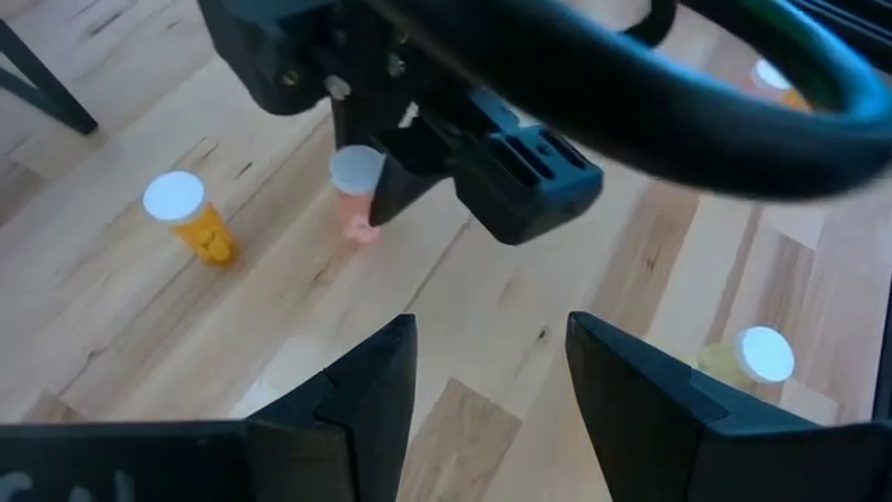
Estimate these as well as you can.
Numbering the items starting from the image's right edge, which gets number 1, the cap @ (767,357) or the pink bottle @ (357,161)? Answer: The cap.
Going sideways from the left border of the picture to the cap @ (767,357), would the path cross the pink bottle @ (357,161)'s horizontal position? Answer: Yes.
